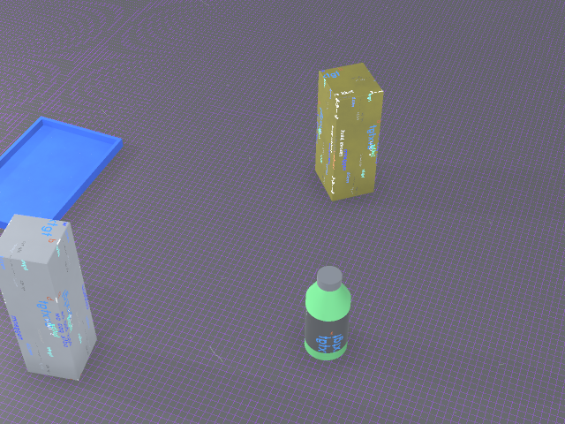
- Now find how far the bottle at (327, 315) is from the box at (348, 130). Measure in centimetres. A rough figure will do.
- 31 centimetres
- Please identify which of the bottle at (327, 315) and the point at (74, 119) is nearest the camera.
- the bottle at (327, 315)
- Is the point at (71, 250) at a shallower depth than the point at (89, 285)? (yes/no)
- yes
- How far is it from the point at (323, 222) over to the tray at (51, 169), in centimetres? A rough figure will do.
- 44 centimetres
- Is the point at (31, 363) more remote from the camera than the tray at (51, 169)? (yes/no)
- no
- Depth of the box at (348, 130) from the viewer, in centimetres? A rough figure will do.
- 125 centimetres
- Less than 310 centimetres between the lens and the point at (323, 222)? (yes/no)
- yes
